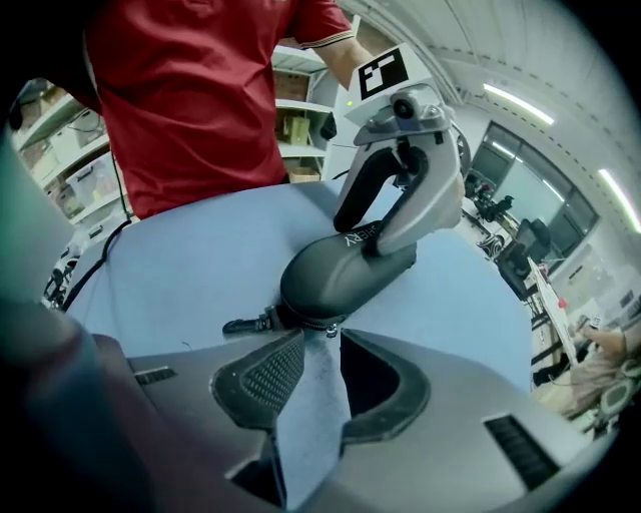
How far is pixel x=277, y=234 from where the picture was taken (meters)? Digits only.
0.214
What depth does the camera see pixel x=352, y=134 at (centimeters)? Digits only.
152.3
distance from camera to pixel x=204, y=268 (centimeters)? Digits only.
15.5
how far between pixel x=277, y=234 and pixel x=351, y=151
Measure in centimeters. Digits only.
201.7
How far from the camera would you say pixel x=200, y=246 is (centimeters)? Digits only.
17.4
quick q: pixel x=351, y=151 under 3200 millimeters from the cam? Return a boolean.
True
